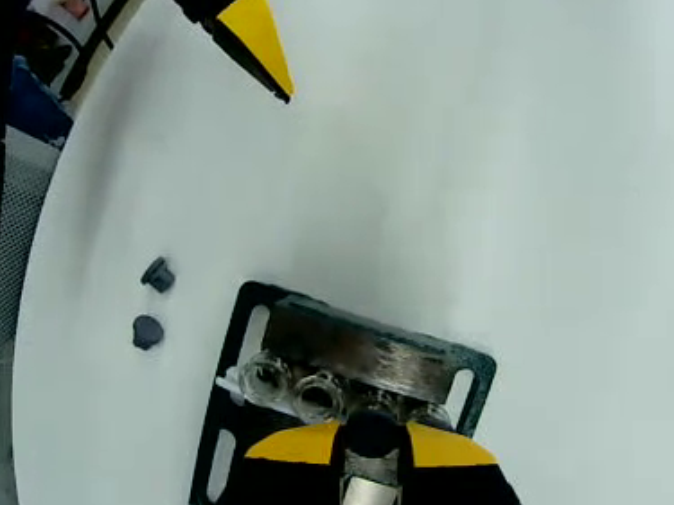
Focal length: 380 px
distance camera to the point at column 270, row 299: 0.194 meters
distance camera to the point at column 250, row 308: 0.195 meters
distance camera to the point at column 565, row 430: 0.173 meters
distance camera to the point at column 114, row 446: 0.199 meters
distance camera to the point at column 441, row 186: 0.197 meters
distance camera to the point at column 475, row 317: 0.188 meters
